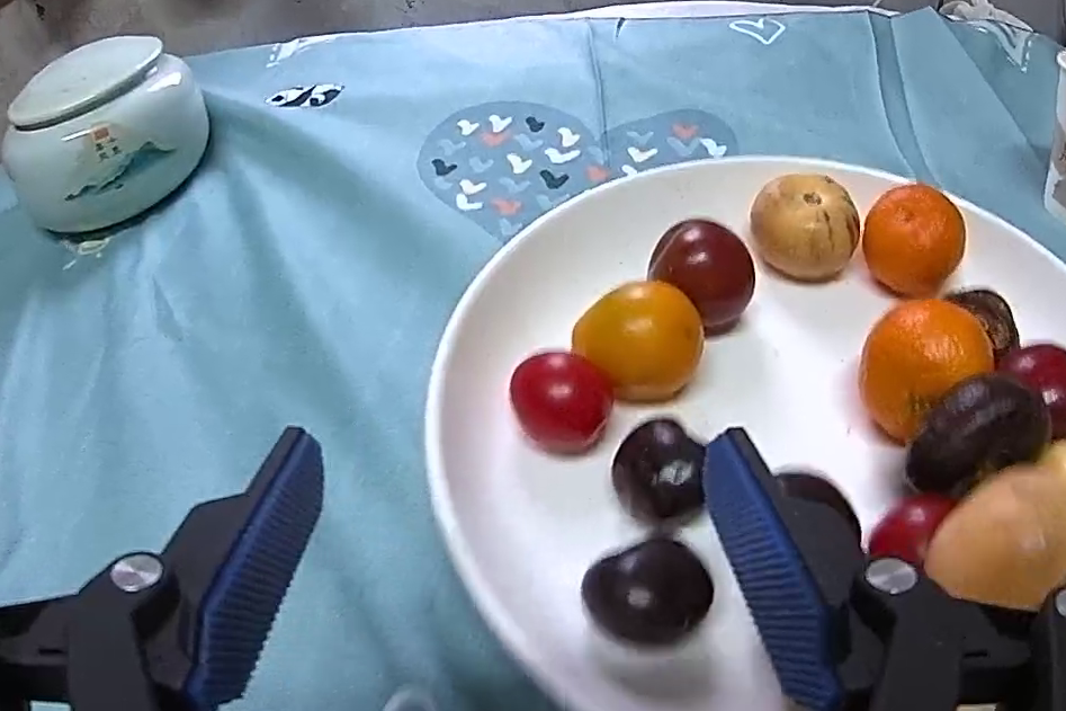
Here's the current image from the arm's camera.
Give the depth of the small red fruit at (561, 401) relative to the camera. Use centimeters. The depth is 20.2 cm.
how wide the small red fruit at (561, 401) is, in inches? Maybe 1.3 in.
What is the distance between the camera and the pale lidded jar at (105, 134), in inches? Depth: 12.9 in.
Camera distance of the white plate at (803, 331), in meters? 0.247 m.
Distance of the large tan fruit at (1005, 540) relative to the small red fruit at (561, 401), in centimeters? ~13.0 cm
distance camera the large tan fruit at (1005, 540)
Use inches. Estimated at 4.2 in.
